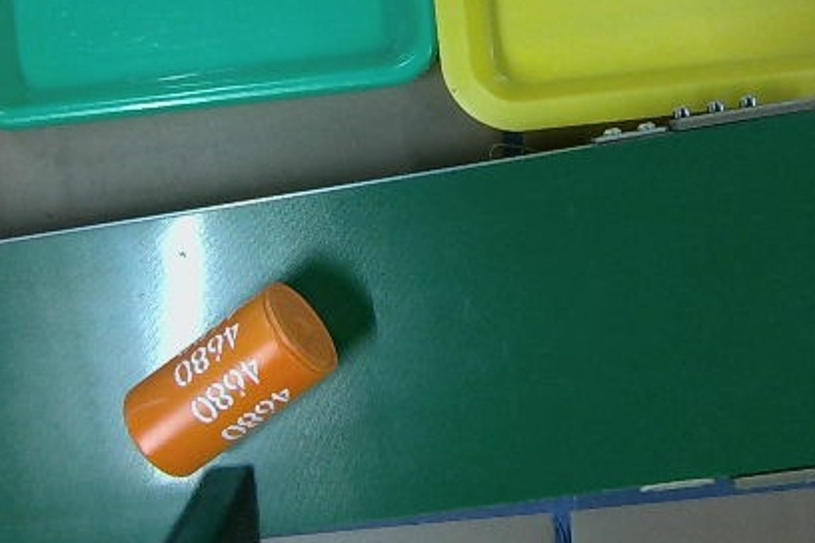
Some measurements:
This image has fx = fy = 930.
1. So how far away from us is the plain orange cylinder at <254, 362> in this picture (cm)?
~39.2 cm
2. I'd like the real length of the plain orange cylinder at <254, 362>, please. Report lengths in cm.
~9.6 cm
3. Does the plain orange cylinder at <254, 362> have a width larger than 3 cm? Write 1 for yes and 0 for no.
1
